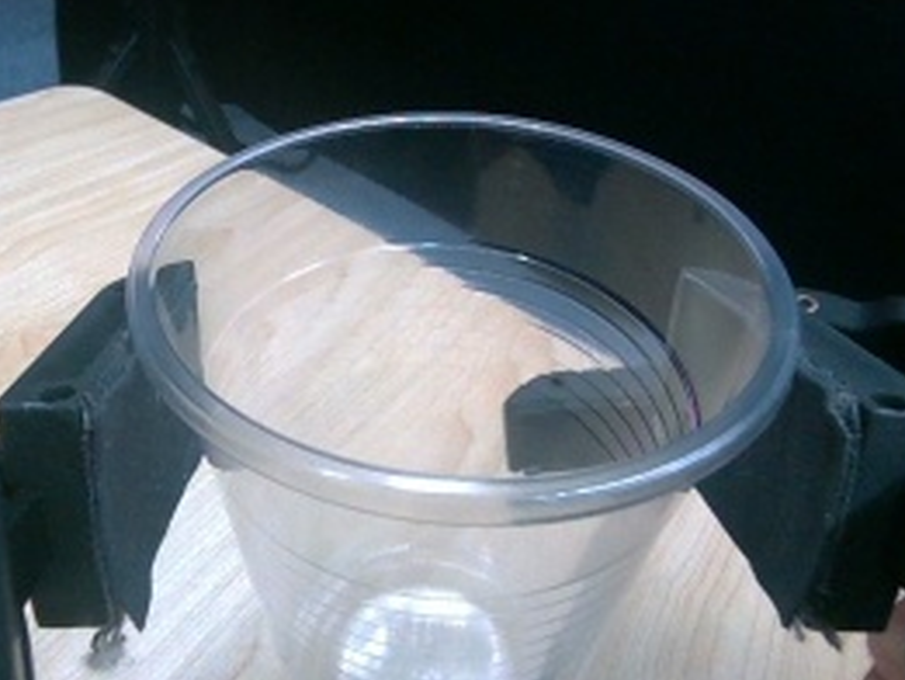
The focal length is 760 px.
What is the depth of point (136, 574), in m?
0.08
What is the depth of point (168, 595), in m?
0.24
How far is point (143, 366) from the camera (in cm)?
7.3
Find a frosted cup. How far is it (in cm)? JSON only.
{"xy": [469, 348], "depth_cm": 14.1}
